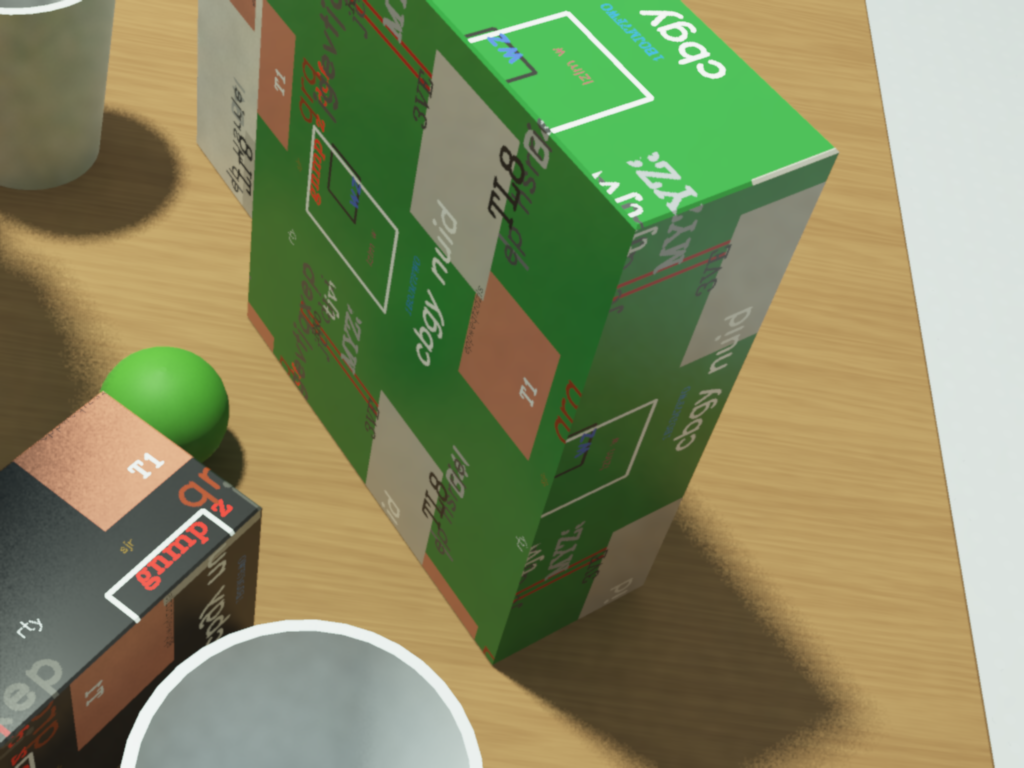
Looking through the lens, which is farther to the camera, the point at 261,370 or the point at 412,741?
the point at 261,370

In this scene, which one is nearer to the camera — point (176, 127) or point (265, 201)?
point (265, 201)

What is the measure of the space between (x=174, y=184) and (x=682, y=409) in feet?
0.873

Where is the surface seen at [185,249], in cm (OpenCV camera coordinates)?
(-12.5, -5.2, 56.2)

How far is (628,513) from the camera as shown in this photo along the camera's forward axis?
443mm

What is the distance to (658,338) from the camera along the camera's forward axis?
0.367 meters

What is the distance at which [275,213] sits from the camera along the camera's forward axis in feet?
1.600

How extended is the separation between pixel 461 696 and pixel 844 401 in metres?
0.203

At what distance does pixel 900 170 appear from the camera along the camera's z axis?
1735mm

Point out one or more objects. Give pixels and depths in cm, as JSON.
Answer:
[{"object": "ball", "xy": [173, 396], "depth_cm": 46.7}]

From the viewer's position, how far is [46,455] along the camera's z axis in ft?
1.338

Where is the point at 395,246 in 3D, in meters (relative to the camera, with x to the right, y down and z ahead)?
(-0.033, -0.040, 0.422)

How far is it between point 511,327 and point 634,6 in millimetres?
87

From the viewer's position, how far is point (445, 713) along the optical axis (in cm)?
36.4

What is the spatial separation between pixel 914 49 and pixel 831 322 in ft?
4.650

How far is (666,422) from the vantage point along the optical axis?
1.341 feet

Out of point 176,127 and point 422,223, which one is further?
point 176,127

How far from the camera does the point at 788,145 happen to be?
0.347m
